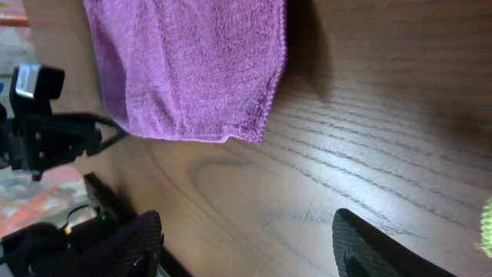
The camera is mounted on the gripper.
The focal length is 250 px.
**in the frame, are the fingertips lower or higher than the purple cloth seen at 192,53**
Lower.

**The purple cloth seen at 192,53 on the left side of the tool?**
Yes.

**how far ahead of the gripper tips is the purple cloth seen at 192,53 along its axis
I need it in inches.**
Approximately 5.6 inches.

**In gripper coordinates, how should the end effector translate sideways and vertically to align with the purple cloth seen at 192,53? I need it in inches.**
1.7 inches to the left and 1.9 inches up.

